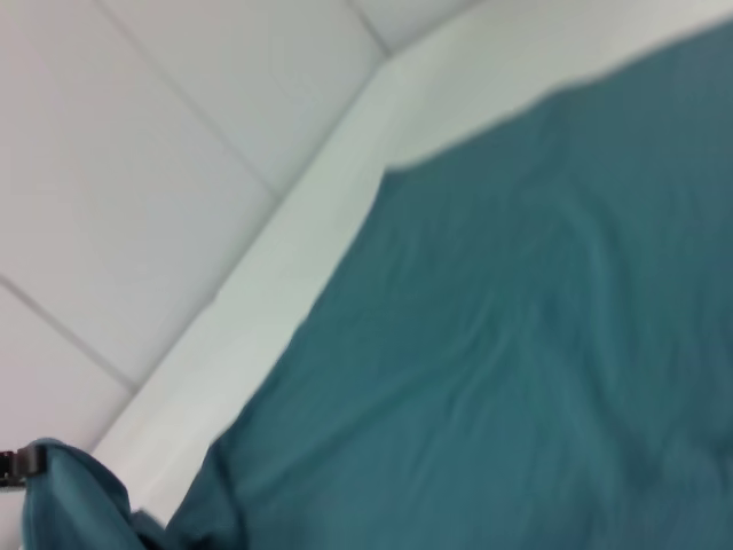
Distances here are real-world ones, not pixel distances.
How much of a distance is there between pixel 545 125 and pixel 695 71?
0.480ft

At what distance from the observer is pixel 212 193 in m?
1.092

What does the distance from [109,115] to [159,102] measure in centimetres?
8.2

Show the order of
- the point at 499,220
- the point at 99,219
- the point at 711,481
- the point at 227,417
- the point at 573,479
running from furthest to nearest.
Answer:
the point at 99,219 → the point at 227,417 → the point at 499,220 → the point at 573,479 → the point at 711,481

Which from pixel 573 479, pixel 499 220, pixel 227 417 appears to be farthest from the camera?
pixel 227 417

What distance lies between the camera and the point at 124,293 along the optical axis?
39.04 inches

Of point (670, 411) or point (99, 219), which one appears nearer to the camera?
point (670, 411)

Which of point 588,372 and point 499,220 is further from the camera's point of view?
point 499,220

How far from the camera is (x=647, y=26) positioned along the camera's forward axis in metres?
0.658

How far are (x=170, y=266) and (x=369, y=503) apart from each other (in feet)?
2.224

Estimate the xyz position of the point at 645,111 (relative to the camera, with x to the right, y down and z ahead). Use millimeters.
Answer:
(216, -132, 556)

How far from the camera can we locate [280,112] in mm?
1184

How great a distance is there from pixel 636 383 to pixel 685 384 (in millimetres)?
28

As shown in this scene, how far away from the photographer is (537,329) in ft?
1.500

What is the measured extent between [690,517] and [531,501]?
8.5 centimetres

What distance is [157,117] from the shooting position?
104.4 cm

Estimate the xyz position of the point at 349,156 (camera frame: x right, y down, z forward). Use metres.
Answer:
(-0.036, -0.184, 1.054)

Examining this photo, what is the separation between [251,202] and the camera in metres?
1.135

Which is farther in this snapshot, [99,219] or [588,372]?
[99,219]

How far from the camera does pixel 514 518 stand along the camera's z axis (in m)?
0.364

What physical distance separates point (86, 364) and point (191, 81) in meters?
0.457

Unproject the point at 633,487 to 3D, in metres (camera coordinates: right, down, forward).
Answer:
(0.122, 0.098, 0.328)

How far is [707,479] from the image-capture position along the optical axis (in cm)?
30.4
